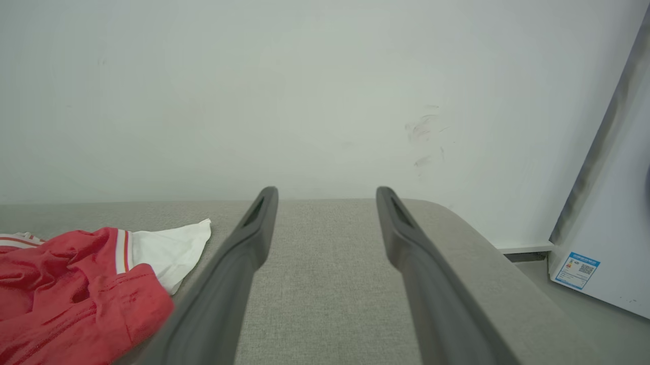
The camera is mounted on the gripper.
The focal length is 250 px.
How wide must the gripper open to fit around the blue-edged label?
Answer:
3.1 inches
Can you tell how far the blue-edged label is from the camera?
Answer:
27.6 inches
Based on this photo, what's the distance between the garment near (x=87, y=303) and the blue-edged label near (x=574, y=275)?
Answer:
42.8 inches
